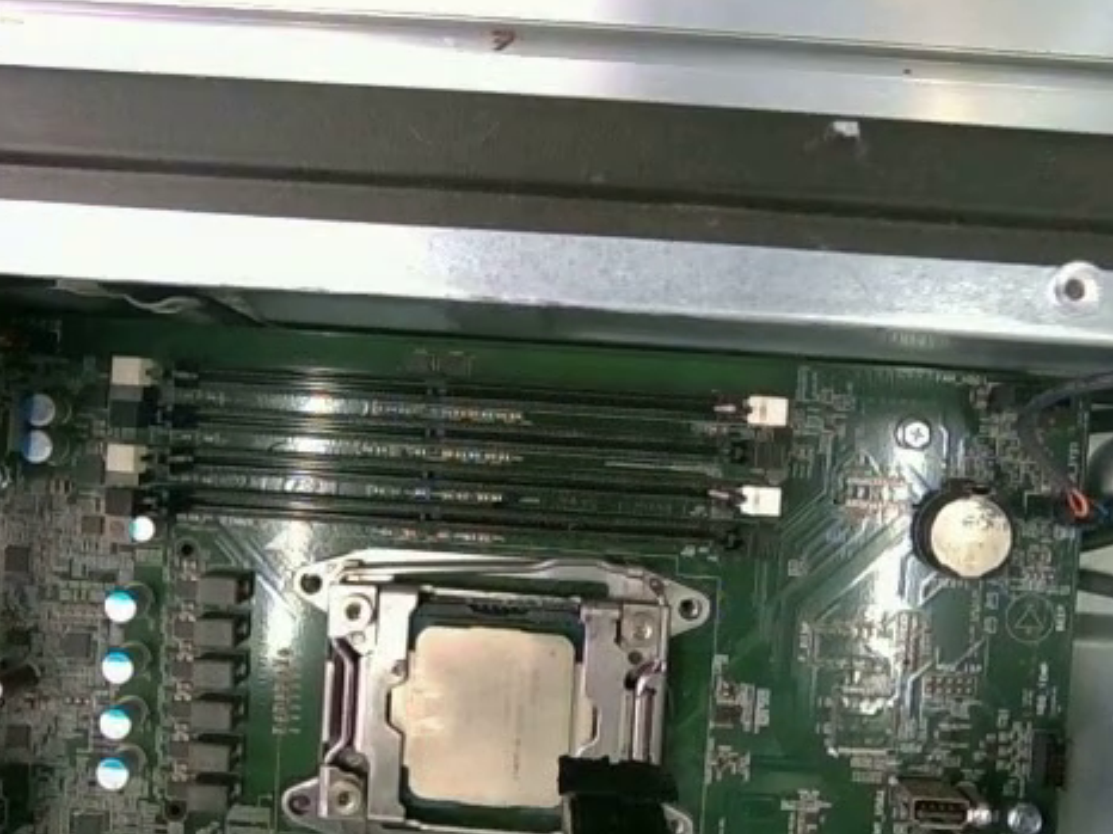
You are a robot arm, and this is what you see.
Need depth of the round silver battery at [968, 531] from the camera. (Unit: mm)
232 millimetres
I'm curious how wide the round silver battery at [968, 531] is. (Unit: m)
0.024 metres
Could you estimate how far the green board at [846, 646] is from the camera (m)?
0.239 metres
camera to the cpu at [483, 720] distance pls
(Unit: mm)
232 millimetres
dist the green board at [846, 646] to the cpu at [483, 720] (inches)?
3.7 inches
